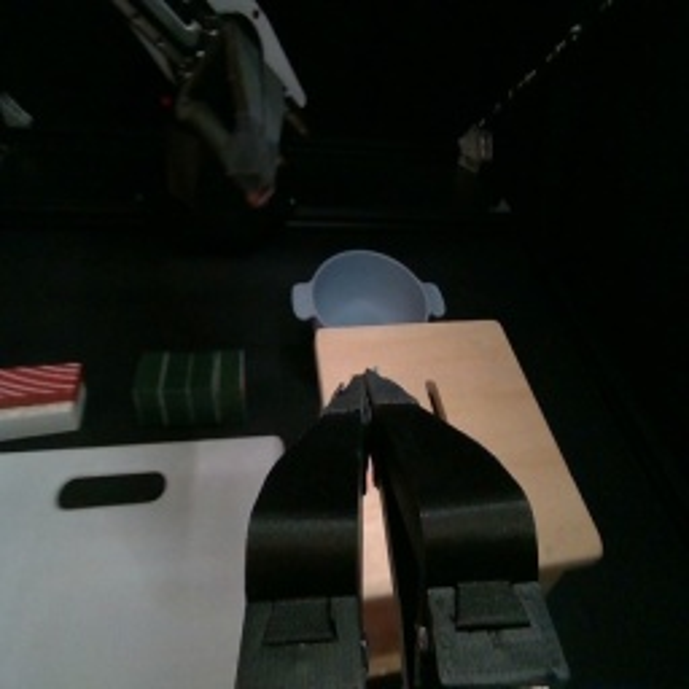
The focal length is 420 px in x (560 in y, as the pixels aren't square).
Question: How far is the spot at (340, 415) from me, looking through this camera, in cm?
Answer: 10.8 centimeters

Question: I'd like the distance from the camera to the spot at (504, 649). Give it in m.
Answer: 0.066 meters

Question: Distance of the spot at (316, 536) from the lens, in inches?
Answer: 2.8 inches

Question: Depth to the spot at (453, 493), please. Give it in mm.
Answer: 77 millimeters

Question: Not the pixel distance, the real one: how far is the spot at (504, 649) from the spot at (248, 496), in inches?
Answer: 12.3 inches

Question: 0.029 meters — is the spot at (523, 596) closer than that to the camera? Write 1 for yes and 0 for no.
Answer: 0

